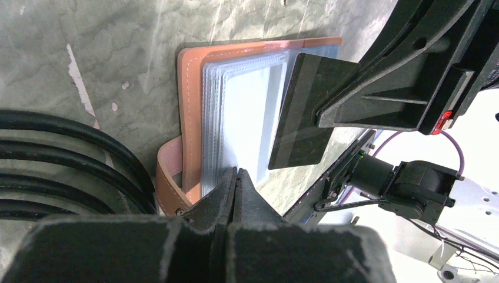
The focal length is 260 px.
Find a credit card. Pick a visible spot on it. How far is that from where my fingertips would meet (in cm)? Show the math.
Where the fingertips would meet: at (238, 173), depth ≈ 14.9 cm
Credit card: at (297, 118), depth ≈ 18.1 cm
Ahead = object depth - fingertip depth = 18.1 - 14.9 = 3.2 cm
Right of the fingertips ≈ 4.1 cm
Down from the fingertips ≈ -3.5 cm
Distance = √(ahead² + right² + down²) = √(3.2² + 4.1² + (-3.5)²) = 6.3 cm
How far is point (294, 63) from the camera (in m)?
0.17
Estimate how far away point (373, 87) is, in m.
0.18
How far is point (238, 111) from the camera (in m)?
0.13
